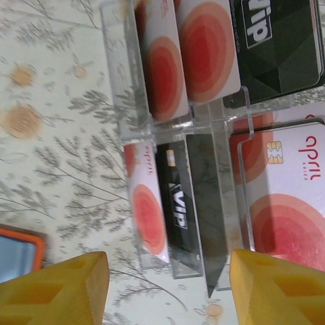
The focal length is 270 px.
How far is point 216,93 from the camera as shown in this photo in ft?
0.471

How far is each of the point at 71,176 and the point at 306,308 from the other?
0.663 ft

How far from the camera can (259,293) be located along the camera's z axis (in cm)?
6.6

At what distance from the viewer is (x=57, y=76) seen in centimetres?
22.2

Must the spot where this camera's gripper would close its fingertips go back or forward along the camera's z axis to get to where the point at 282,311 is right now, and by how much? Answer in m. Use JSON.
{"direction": "back", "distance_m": 0.038}

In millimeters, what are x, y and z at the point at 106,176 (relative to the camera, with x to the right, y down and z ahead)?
(-48, 12, 226)

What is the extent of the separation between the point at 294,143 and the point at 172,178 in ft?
0.266

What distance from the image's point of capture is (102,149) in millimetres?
225

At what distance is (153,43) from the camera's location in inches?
6.78

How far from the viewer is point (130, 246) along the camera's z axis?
9.00 inches

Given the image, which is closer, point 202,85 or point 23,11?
point 202,85

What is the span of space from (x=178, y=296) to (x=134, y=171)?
0.391 feet

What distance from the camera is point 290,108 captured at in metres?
0.124

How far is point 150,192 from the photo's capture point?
18.7 cm

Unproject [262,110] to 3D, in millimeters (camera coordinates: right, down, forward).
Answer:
(53, -27, 139)

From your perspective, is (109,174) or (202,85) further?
(109,174)

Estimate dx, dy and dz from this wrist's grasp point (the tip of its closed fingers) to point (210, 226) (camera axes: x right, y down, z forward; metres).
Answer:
(0.024, 0.000, 0.052)

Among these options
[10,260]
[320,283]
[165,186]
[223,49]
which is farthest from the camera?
[10,260]

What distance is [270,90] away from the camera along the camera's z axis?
0.425 feet

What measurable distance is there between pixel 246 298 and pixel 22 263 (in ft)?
0.669

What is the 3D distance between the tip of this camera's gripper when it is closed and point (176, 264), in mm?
94

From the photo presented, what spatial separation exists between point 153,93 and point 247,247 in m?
0.115

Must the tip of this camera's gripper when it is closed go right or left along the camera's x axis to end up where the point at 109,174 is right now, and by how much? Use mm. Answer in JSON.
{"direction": "left", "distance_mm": 48}

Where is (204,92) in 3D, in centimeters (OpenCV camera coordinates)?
(2.4, -4.0, 15.1)

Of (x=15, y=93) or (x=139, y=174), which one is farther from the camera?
(x=15, y=93)

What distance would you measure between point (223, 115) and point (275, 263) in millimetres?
96

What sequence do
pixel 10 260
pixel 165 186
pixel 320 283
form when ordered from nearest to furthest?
pixel 320 283 → pixel 165 186 → pixel 10 260
